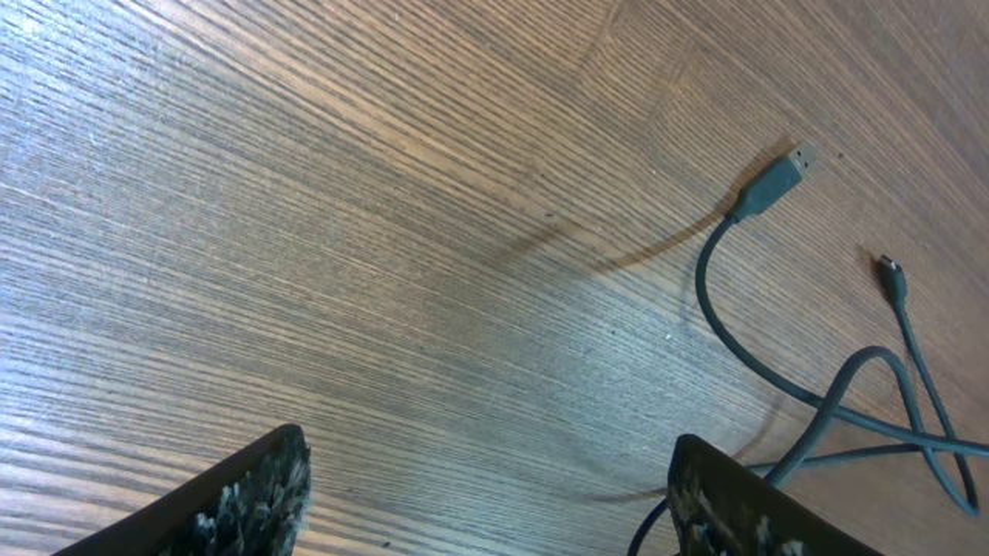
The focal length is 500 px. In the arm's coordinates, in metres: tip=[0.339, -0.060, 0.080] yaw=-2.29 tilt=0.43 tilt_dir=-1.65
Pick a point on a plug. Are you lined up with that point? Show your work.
Plug: at (791, 167)
Spot straight below the gripper: (402, 322)
Gap right in the picture ≈ 0.179 m
Gap up in the picture ≈ 0.058 m
Picture right, in the arm's axes = (cos(yaw), sin(yaw)) = (cos(-2.29), sin(-2.29)) = (-0.659, -0.752)
Picture up, in the arm's axes = (-sin(yaw), cos(yaw)) = (0.752, -0.659)
Move = gap right × picture right + gap up × picture up = 0.179 × (-0.659, -0.752) + 0.058 × (0.752, -0.659) = (-0.074, -0.173) m
Target = tip + move = (0.339, -0.060) + (-0.074, -0.173) = (0.265, -0.233) m
Length of the move = √((-0.074)² + (-0.173)²) = 0.188 m
Lined up (within 0.02 m)? 0.188 ≥ 0.02, so no
